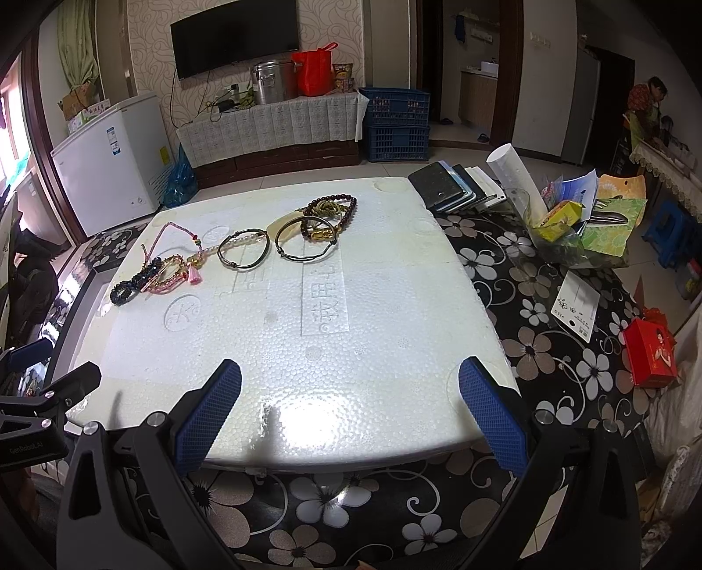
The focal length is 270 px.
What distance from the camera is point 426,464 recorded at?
180mm

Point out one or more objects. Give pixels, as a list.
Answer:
- bead string [334, 211]

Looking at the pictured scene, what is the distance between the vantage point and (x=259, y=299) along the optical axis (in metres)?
0.182

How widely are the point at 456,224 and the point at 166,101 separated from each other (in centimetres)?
221.4

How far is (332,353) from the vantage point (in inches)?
5.98

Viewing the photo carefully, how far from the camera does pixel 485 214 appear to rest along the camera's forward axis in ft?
1.382

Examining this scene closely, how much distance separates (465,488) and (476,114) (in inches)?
128.04

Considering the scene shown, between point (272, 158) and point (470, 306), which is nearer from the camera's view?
point (470, 306)

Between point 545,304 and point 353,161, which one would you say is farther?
point 353,161

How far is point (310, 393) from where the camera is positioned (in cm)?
13.6

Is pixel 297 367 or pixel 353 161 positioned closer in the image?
pixel 297 367

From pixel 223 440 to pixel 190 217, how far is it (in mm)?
259

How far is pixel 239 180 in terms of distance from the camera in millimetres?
1600

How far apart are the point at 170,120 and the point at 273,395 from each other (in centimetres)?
226.6

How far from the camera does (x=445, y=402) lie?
12.8 centimetres

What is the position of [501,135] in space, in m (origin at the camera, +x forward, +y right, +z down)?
(1.964, 1.469, -1.454)

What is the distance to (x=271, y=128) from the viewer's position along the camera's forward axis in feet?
4.504

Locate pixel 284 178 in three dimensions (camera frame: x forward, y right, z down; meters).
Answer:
(1.557, -0.392, -0.686)
